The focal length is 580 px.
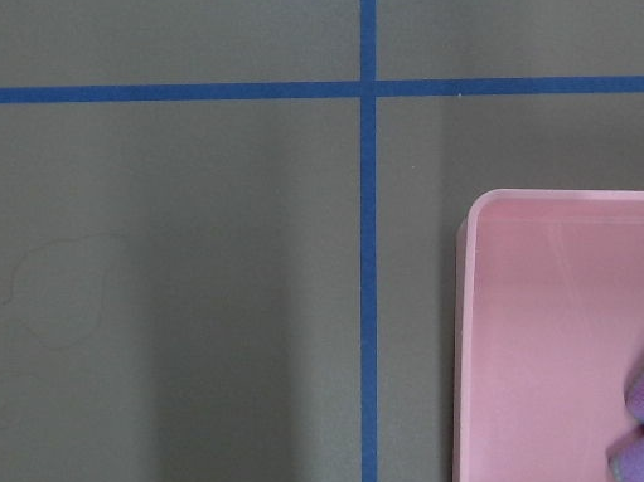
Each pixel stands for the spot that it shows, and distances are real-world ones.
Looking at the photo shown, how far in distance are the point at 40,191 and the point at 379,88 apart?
0.224 meters

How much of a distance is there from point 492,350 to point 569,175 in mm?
117

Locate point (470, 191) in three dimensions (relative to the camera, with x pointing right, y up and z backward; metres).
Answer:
(0.092, 0.030, -0.355)

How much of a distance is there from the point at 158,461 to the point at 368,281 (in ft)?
0.581

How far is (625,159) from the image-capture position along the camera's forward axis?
0.345 meters

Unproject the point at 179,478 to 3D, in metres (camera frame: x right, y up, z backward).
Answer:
(-0.090, -0.152, -0.376)

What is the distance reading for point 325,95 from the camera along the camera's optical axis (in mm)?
362

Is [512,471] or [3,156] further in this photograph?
[3,156]

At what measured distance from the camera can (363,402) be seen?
363mm

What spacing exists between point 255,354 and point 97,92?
0.632ft

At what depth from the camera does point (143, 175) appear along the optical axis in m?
0.374

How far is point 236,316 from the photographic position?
370mm

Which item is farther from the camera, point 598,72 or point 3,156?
point 3,156

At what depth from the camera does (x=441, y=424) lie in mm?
359

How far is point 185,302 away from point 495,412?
205mm

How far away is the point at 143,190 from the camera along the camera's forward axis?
37.4cm

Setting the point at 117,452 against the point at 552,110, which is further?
the point at 117,452

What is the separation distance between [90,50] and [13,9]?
0.057 metres

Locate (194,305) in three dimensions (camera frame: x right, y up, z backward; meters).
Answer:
(-0.080, -0.041, -0.372)

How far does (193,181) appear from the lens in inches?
14.60

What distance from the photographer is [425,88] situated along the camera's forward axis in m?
0.356
